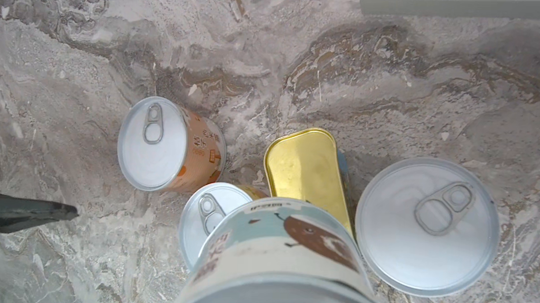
breadth of the white-topped can at (169, 142) ... 9cm
